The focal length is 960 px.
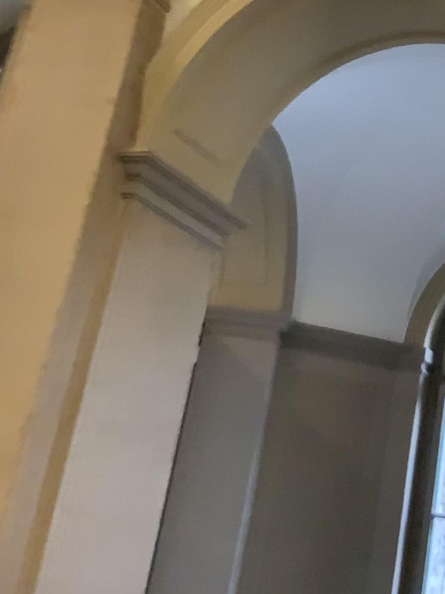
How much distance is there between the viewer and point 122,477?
13.5 feet

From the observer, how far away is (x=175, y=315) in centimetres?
451

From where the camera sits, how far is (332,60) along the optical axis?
4.53 m

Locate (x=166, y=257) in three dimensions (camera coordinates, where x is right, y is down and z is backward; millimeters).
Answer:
(-256, -182, -4458)

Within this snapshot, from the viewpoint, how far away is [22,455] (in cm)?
379

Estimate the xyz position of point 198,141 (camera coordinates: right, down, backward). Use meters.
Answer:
(-0.12, -0.73, -4.51)

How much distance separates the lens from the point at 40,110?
420 cm

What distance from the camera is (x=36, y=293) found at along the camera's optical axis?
12.9ft

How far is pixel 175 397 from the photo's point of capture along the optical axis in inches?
179

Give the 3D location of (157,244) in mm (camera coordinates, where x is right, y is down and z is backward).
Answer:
(-294, -241, -4404)

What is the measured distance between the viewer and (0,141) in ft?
13.9

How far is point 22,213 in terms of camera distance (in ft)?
13.3
